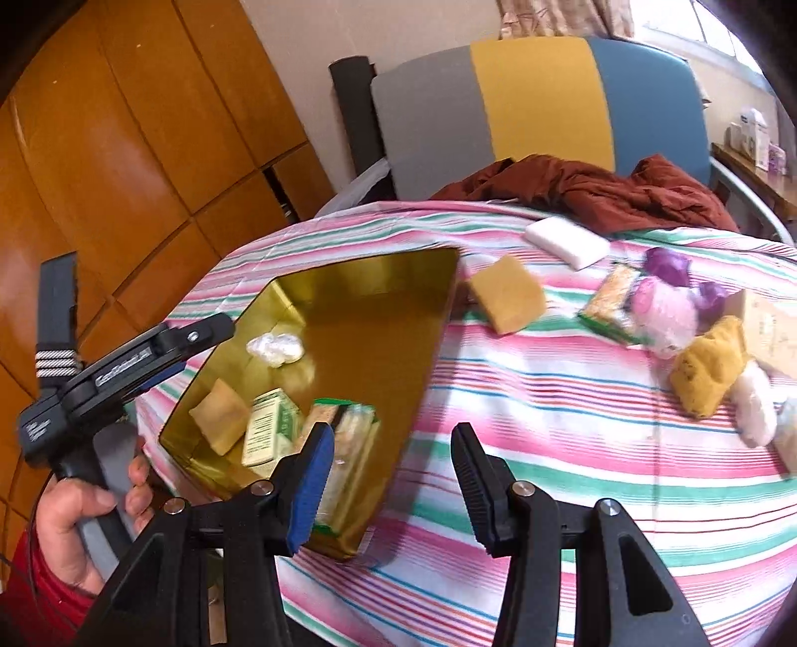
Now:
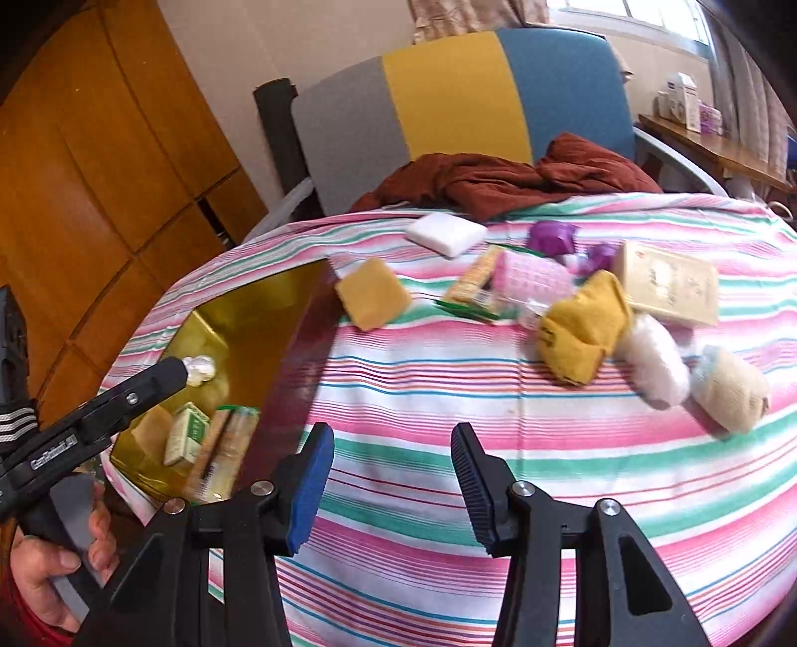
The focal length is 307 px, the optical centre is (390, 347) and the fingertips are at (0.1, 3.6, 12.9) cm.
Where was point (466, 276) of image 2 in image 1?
[604, 293]
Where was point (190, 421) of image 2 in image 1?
[279, 413]
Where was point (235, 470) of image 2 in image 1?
[347, 478]
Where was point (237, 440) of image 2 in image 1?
[349, 443]
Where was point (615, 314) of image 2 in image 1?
[739, 358]
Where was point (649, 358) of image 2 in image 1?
[752, 401]
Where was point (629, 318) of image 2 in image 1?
[746, 362]
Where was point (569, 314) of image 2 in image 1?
[709, 353]
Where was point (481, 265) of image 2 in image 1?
[614, 284]
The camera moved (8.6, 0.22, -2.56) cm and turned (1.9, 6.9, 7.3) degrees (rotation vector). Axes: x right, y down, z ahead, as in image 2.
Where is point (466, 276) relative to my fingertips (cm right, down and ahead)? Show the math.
Match in image 1: (604, 293)
Lens distortion: too large to triangulate
Depth: about 27.1 cm
Right of the camera: about 7.0 cm
Down from the camera: about -6.5 cm
Offset = (right, down, depth) - fingertips = (7.0, -6.5, 27.1) - (0.1, 3.6, 12.9) = (6.9, -10.1, 14.2) cm
Between the fingers? no
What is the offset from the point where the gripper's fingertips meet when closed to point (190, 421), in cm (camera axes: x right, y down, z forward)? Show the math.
Match in image 1: (279, 413)
Lens distortion: too large to triangulate
Depth: about 25.1 cm
Right of the camera: about -19.9 cm
Down from the camera: about 7.4 cm
Offset = (right, down, depth) - fingertips = (-19.9, 7.4, 25.1) - (0.1, 3.6, 12.9) = (-20.0, 3.8, 12.2) cm
Between the fingers? no
